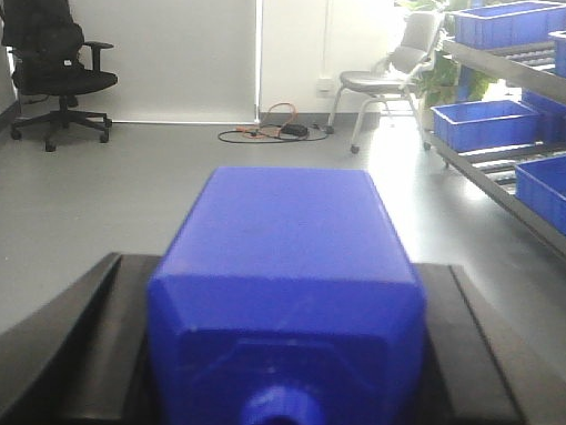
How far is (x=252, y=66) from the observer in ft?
11.834

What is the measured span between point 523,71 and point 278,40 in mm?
1779

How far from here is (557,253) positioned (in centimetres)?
205.0

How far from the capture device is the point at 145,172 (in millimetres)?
2943

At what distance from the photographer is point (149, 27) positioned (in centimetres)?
347.5

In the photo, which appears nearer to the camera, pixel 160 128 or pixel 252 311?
pixel 252 311

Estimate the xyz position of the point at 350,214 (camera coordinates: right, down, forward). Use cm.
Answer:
(1.2, 0.0, 10.0)

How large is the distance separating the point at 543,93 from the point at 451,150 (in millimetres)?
787

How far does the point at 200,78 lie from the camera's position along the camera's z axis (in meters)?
3.619

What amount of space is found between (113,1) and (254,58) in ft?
3.166

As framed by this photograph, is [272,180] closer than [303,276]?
No

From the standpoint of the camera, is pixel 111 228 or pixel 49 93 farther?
pixel 49 93

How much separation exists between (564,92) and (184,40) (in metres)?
2.384

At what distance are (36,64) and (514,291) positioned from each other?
2.742 metres

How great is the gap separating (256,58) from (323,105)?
55.9 cm

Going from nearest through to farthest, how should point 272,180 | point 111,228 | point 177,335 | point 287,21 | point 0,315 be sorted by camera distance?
point 177,335 → point 272,180 → point 0,315 → point 111,228 → point 287,21

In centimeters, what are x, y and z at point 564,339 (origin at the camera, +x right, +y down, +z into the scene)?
(89.8, 40.2, 181.1)

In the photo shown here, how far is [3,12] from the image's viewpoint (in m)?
3.099

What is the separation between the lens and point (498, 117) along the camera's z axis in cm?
295.6

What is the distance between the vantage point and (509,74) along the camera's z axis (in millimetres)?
2262

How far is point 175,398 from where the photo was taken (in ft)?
0.262

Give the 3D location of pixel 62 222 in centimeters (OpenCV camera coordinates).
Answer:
(-96.5, 4.3, 238.9)

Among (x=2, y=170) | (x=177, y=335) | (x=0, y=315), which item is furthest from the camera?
(x=2, y=170)
